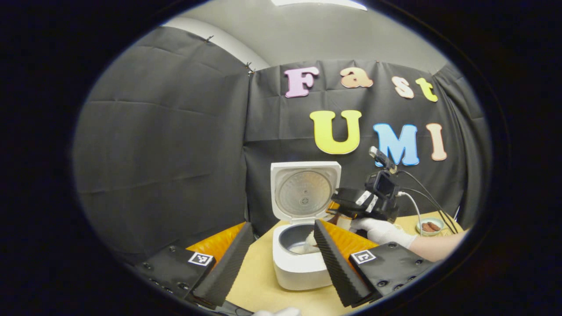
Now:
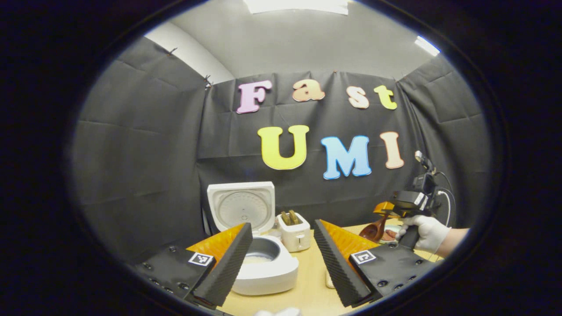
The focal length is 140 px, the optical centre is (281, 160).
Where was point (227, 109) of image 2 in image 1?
[275, 94]
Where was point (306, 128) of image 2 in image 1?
[359, 113]
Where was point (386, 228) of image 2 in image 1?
[424, 221]
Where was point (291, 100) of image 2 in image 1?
[340, 86]
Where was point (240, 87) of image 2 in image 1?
[286, 72]
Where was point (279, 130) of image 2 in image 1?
[332, 114]
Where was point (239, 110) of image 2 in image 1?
[287, 94]
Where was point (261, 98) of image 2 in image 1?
[309, 83]
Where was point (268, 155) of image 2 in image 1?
[321, 138]
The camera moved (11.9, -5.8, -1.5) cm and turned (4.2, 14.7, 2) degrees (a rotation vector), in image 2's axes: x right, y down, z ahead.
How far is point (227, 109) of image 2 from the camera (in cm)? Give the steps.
Same point in image 1: (275, 94)
Lens distortion: too large to triangulate
Depth ≈ 105.5 cm
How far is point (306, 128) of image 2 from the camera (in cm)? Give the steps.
Same point in image 1: (359, 113)
Lens distortion: too large to triangulate
Depth ≈ 96.1 cm
